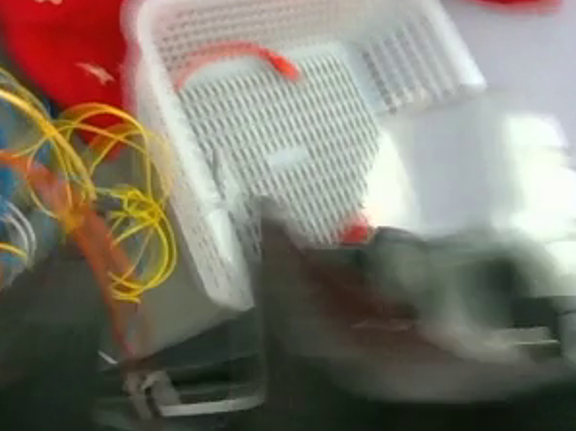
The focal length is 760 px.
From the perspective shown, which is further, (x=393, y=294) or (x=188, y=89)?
(x=188, y=89)

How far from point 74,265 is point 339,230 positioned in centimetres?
60.2

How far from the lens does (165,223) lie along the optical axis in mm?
597

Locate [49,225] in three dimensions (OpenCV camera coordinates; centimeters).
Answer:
(-17.3, 0.8, 53.6)

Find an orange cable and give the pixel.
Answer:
[103,271]

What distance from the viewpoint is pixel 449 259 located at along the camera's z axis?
6.82 inches

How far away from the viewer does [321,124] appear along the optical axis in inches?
28.86

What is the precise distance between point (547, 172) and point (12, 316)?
114 mm

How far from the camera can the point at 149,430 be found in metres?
0.228

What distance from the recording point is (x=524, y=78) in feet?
2.616

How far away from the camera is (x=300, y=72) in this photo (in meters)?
0.733

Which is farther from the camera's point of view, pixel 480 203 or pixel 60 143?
pixel 60 143

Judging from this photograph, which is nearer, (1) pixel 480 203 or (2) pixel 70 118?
(1) pixel 480 203

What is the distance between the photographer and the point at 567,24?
749 mm

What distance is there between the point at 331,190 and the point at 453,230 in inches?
21.18

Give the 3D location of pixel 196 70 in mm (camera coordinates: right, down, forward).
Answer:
(-80, -126, 648)

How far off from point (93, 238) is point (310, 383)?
0.060 metres

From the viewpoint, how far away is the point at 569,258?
15.2cm
